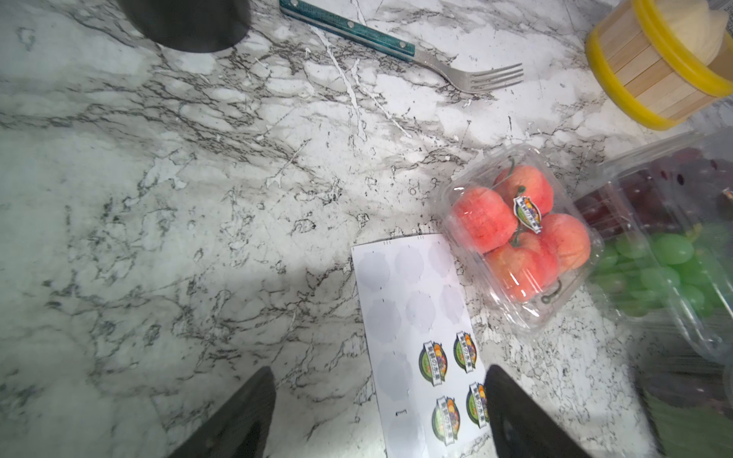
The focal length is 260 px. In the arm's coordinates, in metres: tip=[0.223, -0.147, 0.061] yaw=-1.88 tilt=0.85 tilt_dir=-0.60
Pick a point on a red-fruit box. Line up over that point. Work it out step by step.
Red-fruit box: at (523, 237)
Where the gripper would land: (346, 362)
Gap right in the image ≈ 0.098 m
Gap up in the image ≈ 0.064 m
Image right, in the arm's axes = (cos(yaw), sin(yaw)) = (cos(-1.88), sin(-1.88)) = (-0.304, -0.953)
Image up, in the arm's axes = (-sin(yaw), cos(yaw)) = (0.953, -0.304)
Move = gap right · image right + gap up · image up = 0.098 · (-0.304, -0.953) + 0.064 · (0.953, -0.304) = (0.031, -0.113) m
New position = tip + move = (0.223, -0.147) + (0.031, -0.113) = (0.254, -0.260) m
Distance to move = √(0.031² + (-0.113)²) = 0.117 m
Lined up to begin with (within 0.02 m)? 0.117 ≥ 0.02, so no
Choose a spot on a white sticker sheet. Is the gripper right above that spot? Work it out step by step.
White sticker sheet: at (416, 337)
Where the gripper would land: (346, 362)
Gap right in the image ≈ 0.043 m
Gap up in the image ≈ 0.012 m
Image right, in the arm's axes = (cos(yaw), sin(yaw)) = (cos(-1.88), sin(-1.88)) = (-0.304, -0.953)
Image up, in the arm's axes = (-sin(yaw), cos(yaw)) = (0.953, -0.304)
Move = gap right · image right + gap up · image up = 0.043 · (-0.304, -0.953) + 0.012 · (0.953, -0.304) = (-0.002, -0.045) m
New position = tip + move = (0.223, -0.147) + (-0.002, -0.045) = (0.221, -0.192) m
Distance to move = √((-0.002)² + (-0.045)²) = 0.045 m
Lined up (within 0.02 m)? 0.045 ≥ 0.02, so no
